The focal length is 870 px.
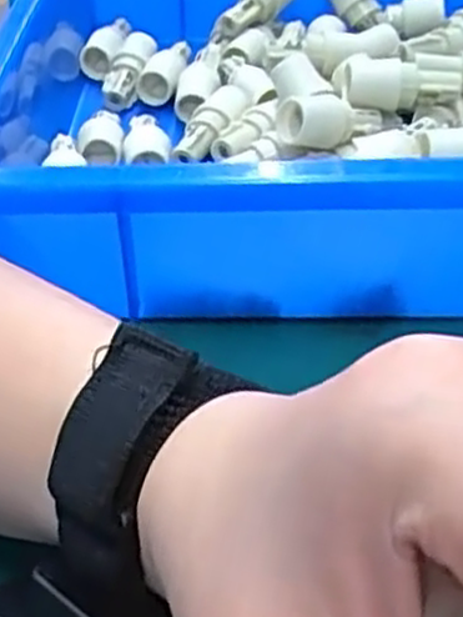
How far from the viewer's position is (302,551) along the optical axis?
0.127 meters

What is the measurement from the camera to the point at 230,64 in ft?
1.541

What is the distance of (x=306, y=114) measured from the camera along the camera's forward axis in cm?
37.7

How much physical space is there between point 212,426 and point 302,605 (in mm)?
52

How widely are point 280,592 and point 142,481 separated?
0.053m

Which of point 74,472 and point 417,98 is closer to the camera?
point 74,472

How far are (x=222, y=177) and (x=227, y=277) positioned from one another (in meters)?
0.054

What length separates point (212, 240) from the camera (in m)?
0.302

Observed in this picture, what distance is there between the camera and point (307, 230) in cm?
29.6

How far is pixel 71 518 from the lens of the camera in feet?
0.620

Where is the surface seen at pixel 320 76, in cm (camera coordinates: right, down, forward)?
(4.2, -11.2, 42.5)

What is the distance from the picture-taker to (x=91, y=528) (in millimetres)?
186

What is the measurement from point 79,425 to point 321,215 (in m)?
0.128

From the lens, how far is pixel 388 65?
0.407 meters

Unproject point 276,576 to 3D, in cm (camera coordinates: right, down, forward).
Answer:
(0.6, 4.0, 13.0)

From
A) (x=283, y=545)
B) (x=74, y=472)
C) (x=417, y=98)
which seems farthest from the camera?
(x=417, y=98)

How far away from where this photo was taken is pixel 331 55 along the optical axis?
1.424ft

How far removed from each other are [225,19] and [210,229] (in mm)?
233

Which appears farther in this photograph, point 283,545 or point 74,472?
point 74,472

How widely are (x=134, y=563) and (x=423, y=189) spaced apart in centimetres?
15.4

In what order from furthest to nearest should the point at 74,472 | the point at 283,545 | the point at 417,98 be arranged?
the point at 417,98
the point at 74,472
the point at 283,545

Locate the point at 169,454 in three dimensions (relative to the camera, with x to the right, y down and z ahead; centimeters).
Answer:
(-1.3, 2.9, 17.5)
